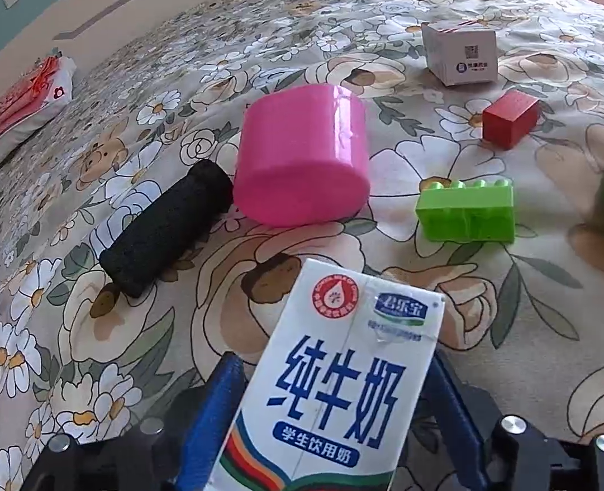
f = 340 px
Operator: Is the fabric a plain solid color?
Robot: No, it's floral.
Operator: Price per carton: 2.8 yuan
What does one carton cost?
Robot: 2.8 yuan
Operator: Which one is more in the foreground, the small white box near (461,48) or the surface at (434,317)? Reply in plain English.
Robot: The surface at (434,317), it seems.
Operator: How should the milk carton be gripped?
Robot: Hold it gently by its sides so it doesn't get crushed or leak.
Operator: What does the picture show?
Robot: A gripper holds a white milk carton over a floral cloth with a pink object, a black roll, green and red blocks, and a small white box.
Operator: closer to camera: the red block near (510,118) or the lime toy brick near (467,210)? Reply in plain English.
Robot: The lime toy brick is nearer the lens.
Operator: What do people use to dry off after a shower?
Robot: A towel
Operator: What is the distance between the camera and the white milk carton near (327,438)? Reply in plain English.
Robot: It's about 7.8cm away.
